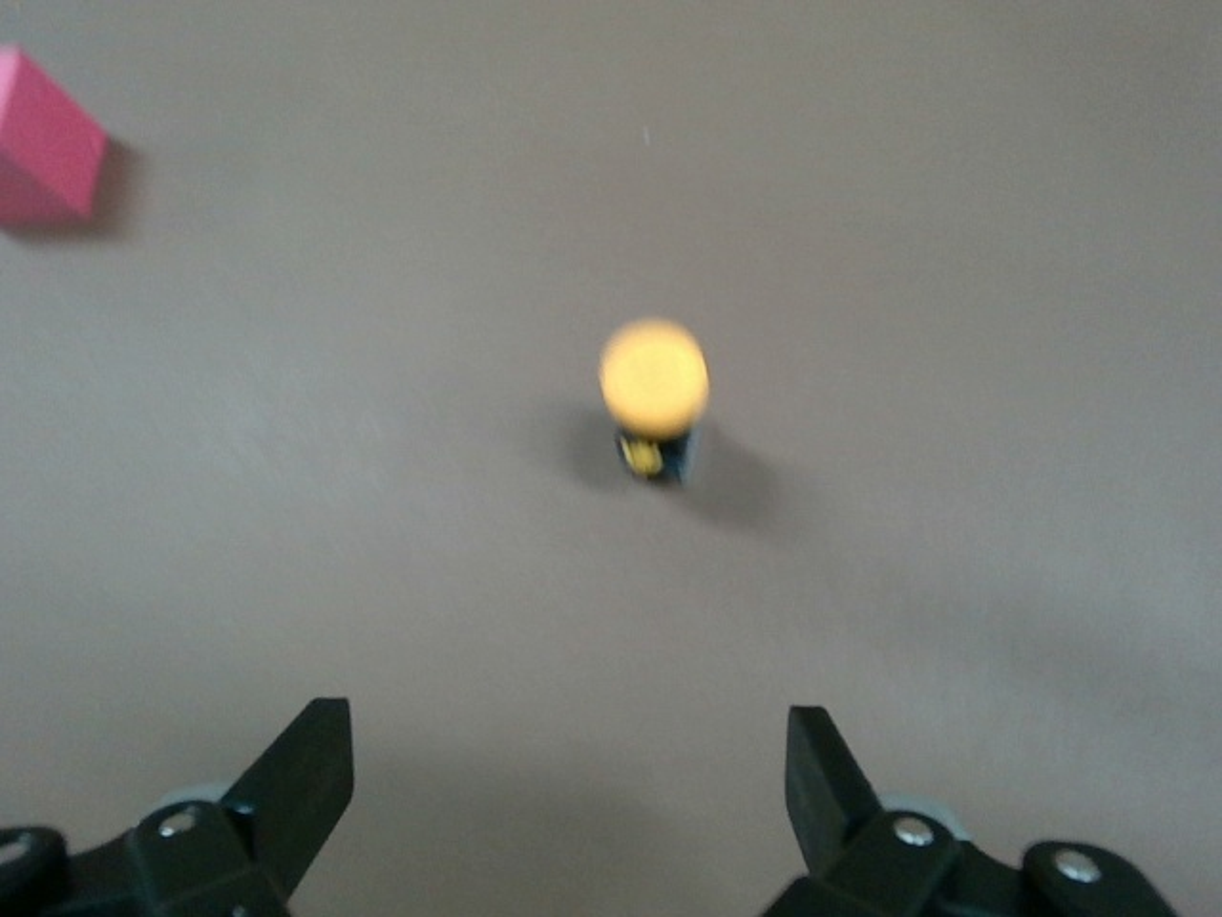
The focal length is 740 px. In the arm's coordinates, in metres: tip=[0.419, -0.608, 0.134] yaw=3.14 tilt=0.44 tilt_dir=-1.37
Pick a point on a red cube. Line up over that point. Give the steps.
Red cube: pixel (52, 144)
Spot straight below the gripper: (628, 737)
Error right in the image ≈ -0.294 m
Error up in the image ≈ 0.300 m
Image right, in the arm's axes = (cos(yaw), sin(yaw)) = (cos(3.14), sin(3.14)) = (-1.000, 0.002)
Image up, in the arm's axes = (-sin(yaw), cos(yaw)) = (-0.002, -1.000)
Move = error right * image right + error up * image up = -0.294 * (-1.000, 0.002) + 0.300 * (-0.002, -1.000) = (0.293, -0.301) m
New position = tip + move = (0.419, -0.608) + (0.293, -0.301) = (0.712, -0.909) m
Distance to move = sqrt(0.293^2 + (-0.301)^2) = 0.420 m
Lined up to begin with (within 0.02 m)? 0.420 >= 0.02, so no
